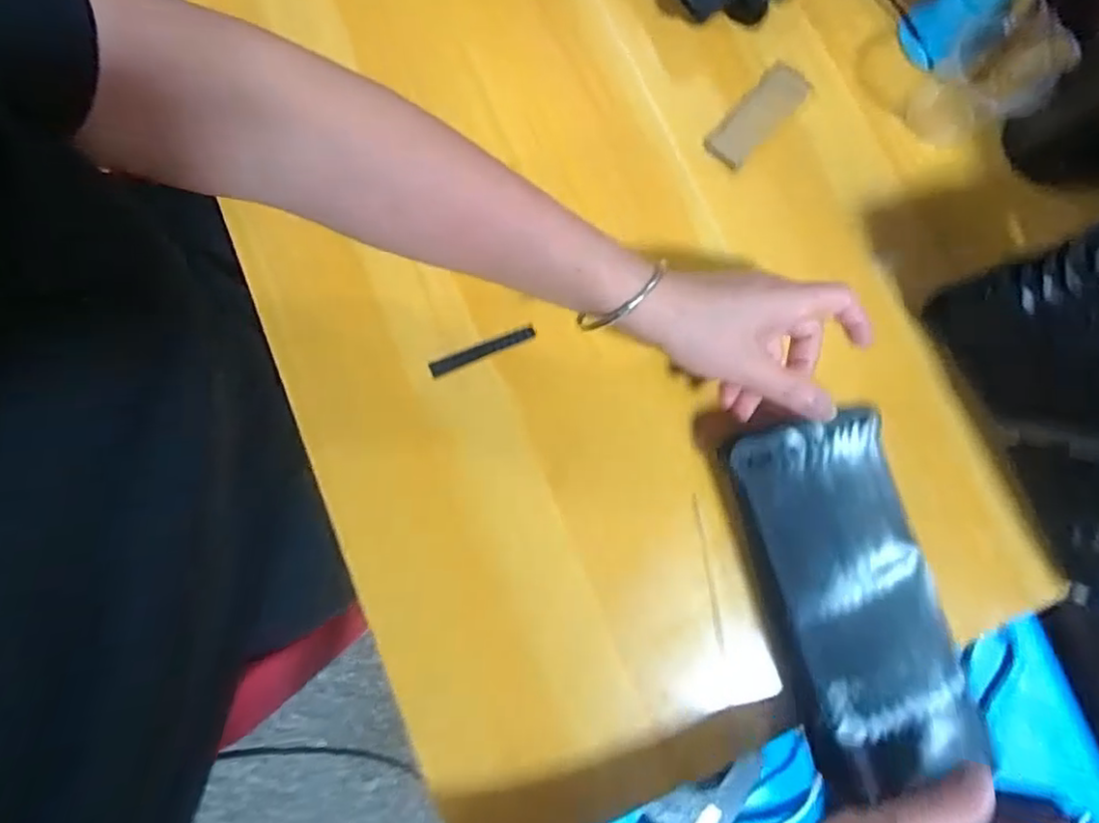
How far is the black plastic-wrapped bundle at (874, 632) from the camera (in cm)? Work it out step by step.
Edges: (783, 421), (910, 794)
Real span ≈ 22.0 cm
Span in the image = √((910 - 783)² + (794 - 421)²) = 394 px
Focal length ≈ 650 px
Distance = focal length × real span / span in the image = 650 × 22.0 / 394 = 36.3 cm
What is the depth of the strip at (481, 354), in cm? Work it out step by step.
Edges: (429, 373), (534, 329)
Real span ≈ 7.2 cm
Span in the image = √((534 - 429)² + (373 - 329)²) = 114 px
Distance = focal length × real span / span in the image = 650 × 7.2 / 114 = 41.1 cm
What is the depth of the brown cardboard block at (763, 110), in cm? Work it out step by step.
Edges: (799, 71), (714, 158)
Real span ≈ 8.3 cm
Span in the image = √((799 - 714)² + (158 - 71)²) = 122 px
Distance = focal length × real span / span in the image = 650 × 8.3 / 122 = 44.2 cm
